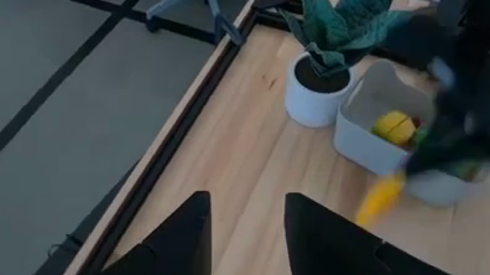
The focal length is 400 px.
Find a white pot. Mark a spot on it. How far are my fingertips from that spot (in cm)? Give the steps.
Where the fingertips would meet: at (249, 214), depth ≈ 11.0 cm
White pot: at (312, 107), depth ≈ 59.8 cm
Ahead = object depth - fingertip depth = 59.8 - 11.0 = 48.8 cm
Right of the fingertips ≈ 13.9 cm
Down from the fingertips ≈ -7.4 cm
Total distance = √(ahead² + right² + down²) = √(48.8² + 13.9² + (-7.4)²) = 51.3 cm
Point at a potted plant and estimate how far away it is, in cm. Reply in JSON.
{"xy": [342, 29], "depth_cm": 49.4}
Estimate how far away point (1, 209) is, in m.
1.564
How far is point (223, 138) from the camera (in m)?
0.629
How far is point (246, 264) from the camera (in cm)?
51.3
